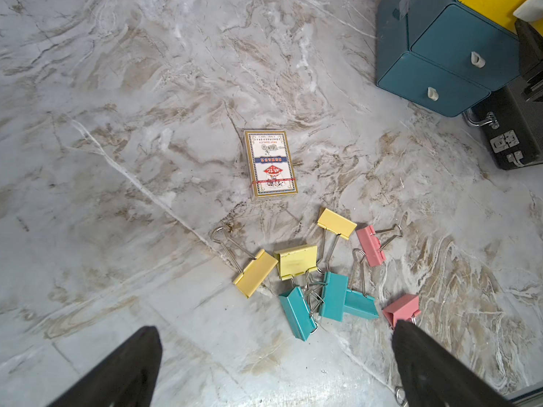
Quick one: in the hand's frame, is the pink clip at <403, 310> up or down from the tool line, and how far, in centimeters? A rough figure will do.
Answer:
down 18
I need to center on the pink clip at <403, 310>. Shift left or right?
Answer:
right
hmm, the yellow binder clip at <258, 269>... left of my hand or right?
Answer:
left
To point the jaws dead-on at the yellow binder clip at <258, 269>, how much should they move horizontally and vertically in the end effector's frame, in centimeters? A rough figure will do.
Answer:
left 2 and down 11
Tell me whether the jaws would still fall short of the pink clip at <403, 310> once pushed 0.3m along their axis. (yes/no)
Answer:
No
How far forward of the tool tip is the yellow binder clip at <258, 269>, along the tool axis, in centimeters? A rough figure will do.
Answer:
16
